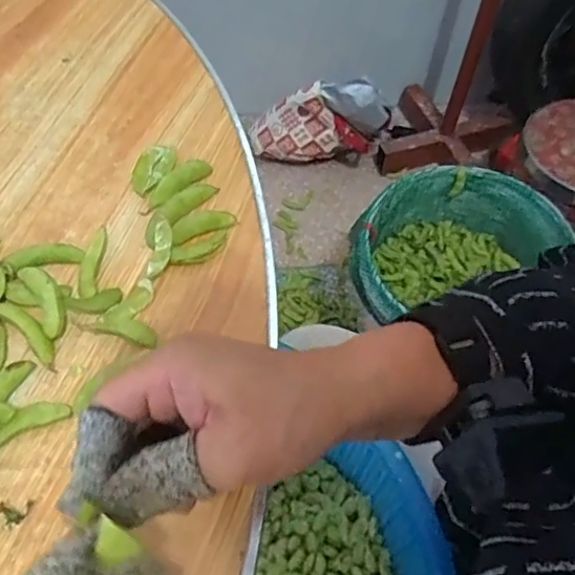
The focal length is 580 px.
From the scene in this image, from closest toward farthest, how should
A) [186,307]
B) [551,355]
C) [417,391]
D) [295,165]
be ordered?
[417,391] → [551,355] → [186,307] → [295,165]

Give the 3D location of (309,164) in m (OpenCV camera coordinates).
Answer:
(0.051, -0.299, 1.374)

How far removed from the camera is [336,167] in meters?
1.42

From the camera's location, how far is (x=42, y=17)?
0.49 meters

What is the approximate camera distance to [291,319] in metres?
1.19

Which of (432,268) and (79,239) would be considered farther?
(432,268)

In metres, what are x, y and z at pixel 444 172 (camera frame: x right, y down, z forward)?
(0.249, -0.185, 0.913)

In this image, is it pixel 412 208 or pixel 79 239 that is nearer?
pixel 79 239

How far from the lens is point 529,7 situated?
123.6 centimetres

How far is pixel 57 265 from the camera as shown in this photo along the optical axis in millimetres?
368

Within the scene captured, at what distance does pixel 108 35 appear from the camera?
1.611 feet

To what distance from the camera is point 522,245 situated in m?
0.97

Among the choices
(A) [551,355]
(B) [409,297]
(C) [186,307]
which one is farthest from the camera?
(B) [409,297]

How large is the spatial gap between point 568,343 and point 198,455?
0.605 feet

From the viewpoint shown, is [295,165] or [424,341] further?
[295,165]

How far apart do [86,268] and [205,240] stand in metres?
0.07

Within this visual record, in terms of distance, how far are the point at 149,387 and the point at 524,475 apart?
16.6cm

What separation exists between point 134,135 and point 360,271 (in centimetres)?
47.3

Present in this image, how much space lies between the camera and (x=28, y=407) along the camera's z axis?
12.48 inches

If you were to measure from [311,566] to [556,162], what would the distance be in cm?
83.8

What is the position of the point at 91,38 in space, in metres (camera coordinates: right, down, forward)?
(-0.173, -0.220, 0.488)

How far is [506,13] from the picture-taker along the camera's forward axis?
1.24 meters

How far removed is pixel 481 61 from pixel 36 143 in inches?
48.51
